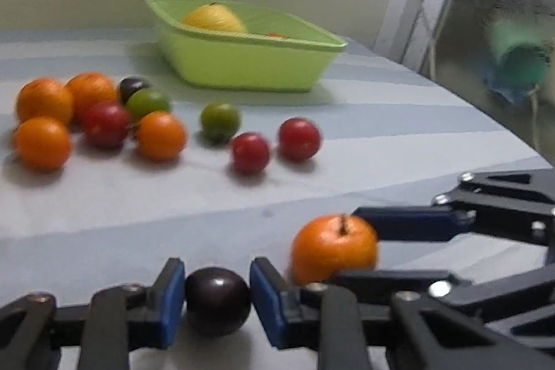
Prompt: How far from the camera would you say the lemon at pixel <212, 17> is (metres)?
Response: 0.36

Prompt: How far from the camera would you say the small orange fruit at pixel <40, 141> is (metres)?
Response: 0.21

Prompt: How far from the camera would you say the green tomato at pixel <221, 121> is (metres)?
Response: 0.28

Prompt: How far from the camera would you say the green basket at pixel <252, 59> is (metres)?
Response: 0.34

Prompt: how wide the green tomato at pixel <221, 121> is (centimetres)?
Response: 3

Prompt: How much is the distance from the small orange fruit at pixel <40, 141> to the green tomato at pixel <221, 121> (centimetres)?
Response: 12

